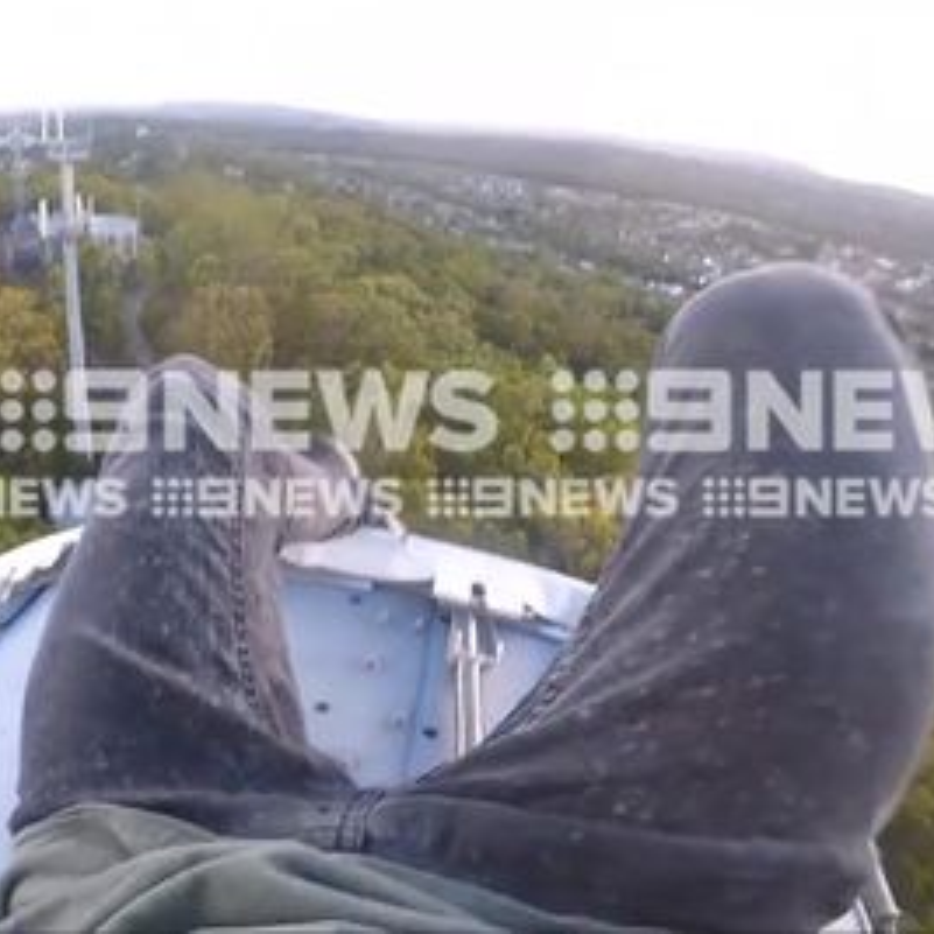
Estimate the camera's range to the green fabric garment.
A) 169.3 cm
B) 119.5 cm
B) 119.5 cm
